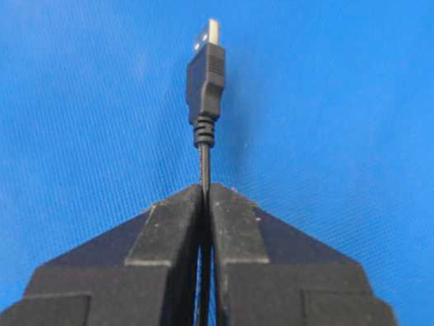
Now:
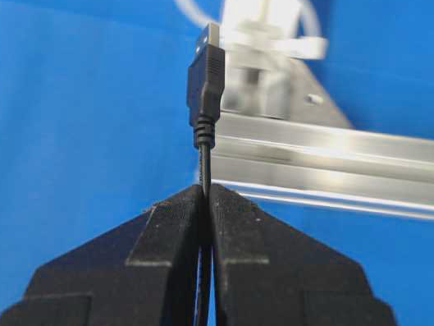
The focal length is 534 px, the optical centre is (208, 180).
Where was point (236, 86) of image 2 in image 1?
out of view
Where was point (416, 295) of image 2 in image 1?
out of view
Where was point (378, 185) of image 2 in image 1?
out of view
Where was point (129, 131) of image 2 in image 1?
out of view
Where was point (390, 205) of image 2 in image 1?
out of view
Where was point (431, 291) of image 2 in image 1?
out of view
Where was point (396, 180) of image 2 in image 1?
out of view
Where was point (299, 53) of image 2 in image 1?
out of view
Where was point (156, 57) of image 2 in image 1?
out of view
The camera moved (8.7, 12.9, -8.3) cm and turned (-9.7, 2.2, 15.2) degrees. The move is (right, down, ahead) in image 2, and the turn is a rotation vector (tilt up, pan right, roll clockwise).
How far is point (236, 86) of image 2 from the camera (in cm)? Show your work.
In image 1: out of view, so can't triangulate
Depth by eye ≈ 22.1 cm
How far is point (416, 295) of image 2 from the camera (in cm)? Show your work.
In image 1: out of view, so can't triangulate
Depth by eye ≈ 23.2 cm
